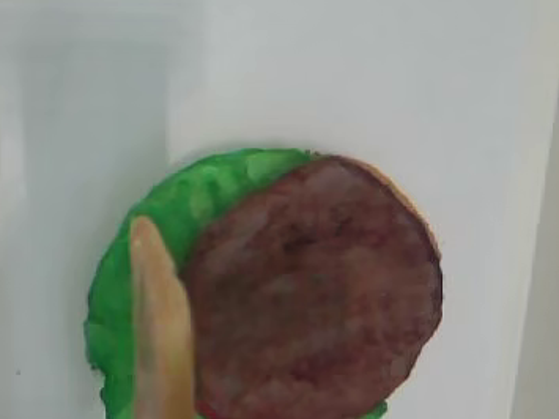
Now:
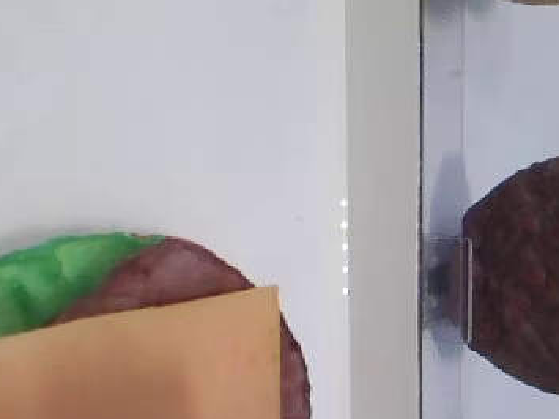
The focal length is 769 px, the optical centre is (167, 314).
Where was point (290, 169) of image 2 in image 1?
[488, 108]
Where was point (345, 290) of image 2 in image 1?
[532, 226]
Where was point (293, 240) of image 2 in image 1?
[481, 173]
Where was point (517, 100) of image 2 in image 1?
out of view
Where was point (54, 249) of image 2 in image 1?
[244, 156]
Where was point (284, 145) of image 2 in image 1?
[485, 86]
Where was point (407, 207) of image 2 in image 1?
out of view
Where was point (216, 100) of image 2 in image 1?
[420, 42]
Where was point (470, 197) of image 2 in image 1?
out of view
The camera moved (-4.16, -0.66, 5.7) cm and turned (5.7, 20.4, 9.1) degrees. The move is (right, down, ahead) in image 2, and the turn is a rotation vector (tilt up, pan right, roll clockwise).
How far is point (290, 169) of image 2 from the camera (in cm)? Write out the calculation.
In image 1: (488, 108)
Lens distortion: small
With the camera's turn undone = (488, 108) rotated by (-5.7, -20.4, -9.1) degrees = (168, 177)
Parallax in x = 168 - 290 = -122 px
Pixels from centre = 168 - 167 = 1 px
Depth = (focal length * move right - pixels from centre * move ahead) / parallax = (769 * (-4.16) - 1 * 5.7) / (-122) = (-3199.04 - 5.7) / (-122) = -3204.74 / (-122) = 26.3 cm
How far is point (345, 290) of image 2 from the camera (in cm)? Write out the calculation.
In image 1: (532, 226)
Lens distortion: small
With the camera's turn undone = (532, 226) rotated by (-5.7, -20.4, -9.1) degrees = (223, 277)
Parallax in x = 223 - 345 = -122 px
Pixels from centre = 223 - 167 = 56 px
Depth = (focal length * move right - pixels from centre * move ahead) / parallax = (769 * (-4.16) - 56 * 5.7) / (-122) = (-3199.04 - 319.2) / (-122) = -3518.24 / (-122) = 28.8 cm
